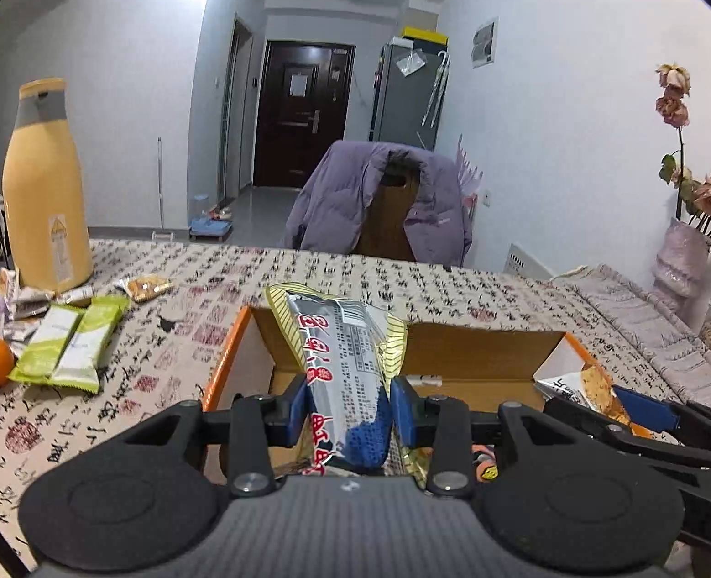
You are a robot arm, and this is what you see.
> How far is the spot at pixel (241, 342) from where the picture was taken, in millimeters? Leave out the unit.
244
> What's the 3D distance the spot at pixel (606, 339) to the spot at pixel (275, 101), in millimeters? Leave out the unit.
4536
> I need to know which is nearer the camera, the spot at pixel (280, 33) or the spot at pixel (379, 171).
spot at pixel (379, 171)
